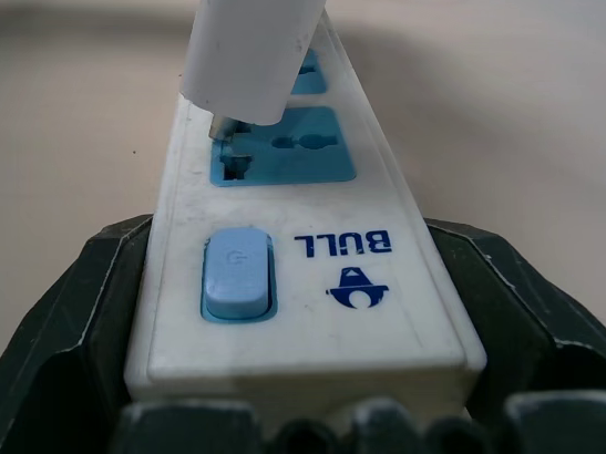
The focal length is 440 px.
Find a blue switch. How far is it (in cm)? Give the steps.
Location: (236, 268)
Edges: (204, 273), (268, 273)
Span in the image = 268 - 204 = 64 px
Actual span: about 1.1 cm
Depth = focal length * actual span / span in the image = 440 * 1.1 / 64 = 7.6 cm
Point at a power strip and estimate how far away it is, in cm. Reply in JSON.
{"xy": [339, 343], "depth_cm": 6.4}
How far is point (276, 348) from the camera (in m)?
0.064
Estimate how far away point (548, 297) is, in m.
0.062
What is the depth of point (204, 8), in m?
0.077
